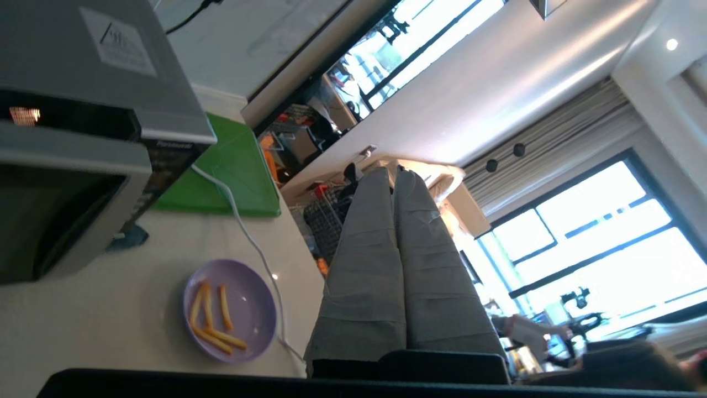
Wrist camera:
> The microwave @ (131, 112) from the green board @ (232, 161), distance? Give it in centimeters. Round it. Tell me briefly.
The estimated distance from the green board @ (232, 161) to the microwave @ (131, 112) is 51 centimetres.
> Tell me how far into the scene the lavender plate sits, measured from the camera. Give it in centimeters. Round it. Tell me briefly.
Relative to the camera, the lavender plate sits at a depth of 71 centimetres.
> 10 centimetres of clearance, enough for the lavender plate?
No
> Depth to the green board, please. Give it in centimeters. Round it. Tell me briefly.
The camera sees the green board at a depth of 90 centimetres.
